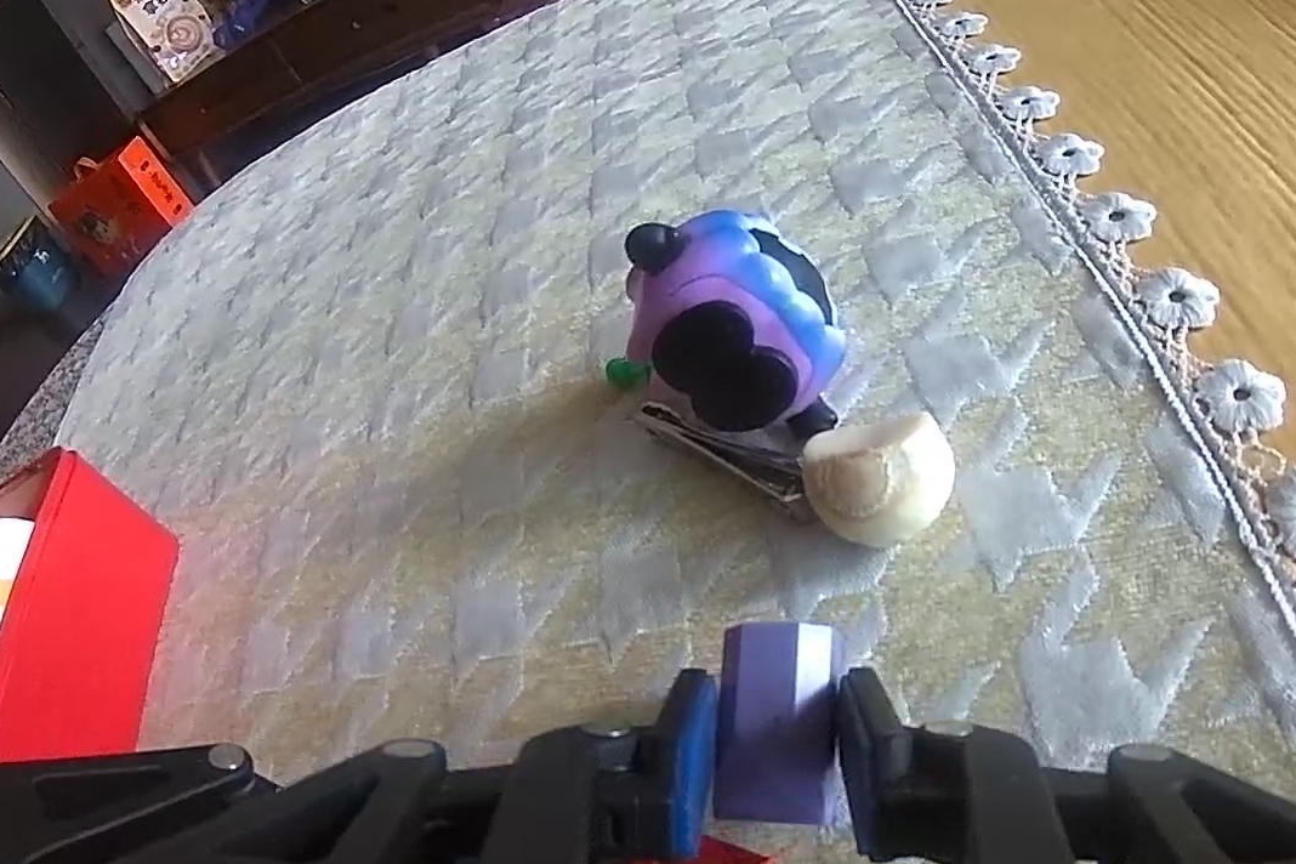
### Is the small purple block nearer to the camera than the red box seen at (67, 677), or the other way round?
small purple block

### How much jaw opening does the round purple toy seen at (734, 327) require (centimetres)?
4.4

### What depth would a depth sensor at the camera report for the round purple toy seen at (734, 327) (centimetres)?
18.3

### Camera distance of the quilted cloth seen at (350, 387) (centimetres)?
30.4

